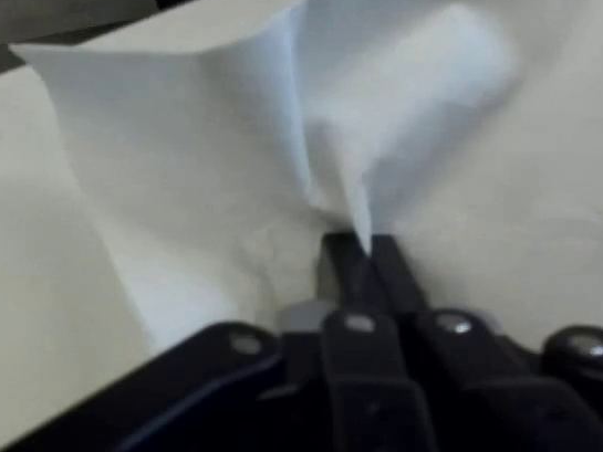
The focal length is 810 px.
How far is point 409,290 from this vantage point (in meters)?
0.145

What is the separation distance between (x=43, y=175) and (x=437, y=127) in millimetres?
84

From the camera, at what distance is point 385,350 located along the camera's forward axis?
0.122 metres

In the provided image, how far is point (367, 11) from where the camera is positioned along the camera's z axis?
16.0 centimetres

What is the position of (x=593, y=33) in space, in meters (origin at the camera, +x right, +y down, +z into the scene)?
(0.059, -0.039, 0.172)

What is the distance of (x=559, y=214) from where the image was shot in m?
0.173

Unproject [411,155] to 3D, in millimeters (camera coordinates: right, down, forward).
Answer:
(21, -14, 166)

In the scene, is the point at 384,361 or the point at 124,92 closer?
the point at 384,361

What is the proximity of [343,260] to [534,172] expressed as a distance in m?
0.046

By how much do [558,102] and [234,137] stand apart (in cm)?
6.7

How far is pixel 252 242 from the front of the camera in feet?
0.547

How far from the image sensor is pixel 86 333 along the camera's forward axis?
0.173 m

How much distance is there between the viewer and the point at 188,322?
0.168 metres

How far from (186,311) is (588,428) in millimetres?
89

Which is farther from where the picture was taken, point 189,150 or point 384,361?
point 189,150

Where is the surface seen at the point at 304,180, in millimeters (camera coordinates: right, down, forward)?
(0, -9, 163)

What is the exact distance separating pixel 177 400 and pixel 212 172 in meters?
0.065

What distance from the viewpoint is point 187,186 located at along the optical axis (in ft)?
0.535

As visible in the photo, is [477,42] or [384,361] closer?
[384,361]

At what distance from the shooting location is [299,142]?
16.1 centimetres
